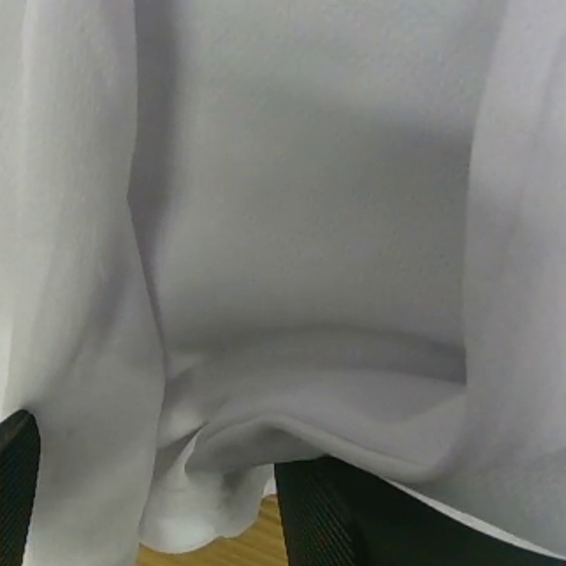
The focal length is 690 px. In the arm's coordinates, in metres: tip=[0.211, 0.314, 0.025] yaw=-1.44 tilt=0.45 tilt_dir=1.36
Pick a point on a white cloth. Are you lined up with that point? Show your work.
White cloth: at (153, 150)
Going straight down, the gripper lands at: (157, 417)
Offset right in the picture: about -0.002 m
Offset up in the picture: about 0.059 m
Picture right, in the arm's axes = (cos(yaw), sin(yaw)) = (cos(-1.44), sin(-1.44)) = (0.130, -0.991)
Picture up, in the arm's axes = (-sin(yaw), cos(yaw)) = (0.991, 0.130)
Move = offset right * picture right + offset up * picture up = -0.002 * (0.130, -0.991) + 0.059 * (0.991, 0.130) = (0.058, 0.010) m
New position = tip + move = (0.211, 0.314) + (0.058, 0.010) = (0.269, 0.324) m
Distance to move = sqrt(0.058^2 + 0.010^2) = 0.059 m
Lined up (within 0.02 m)? 0.059 >= 0.02, so no
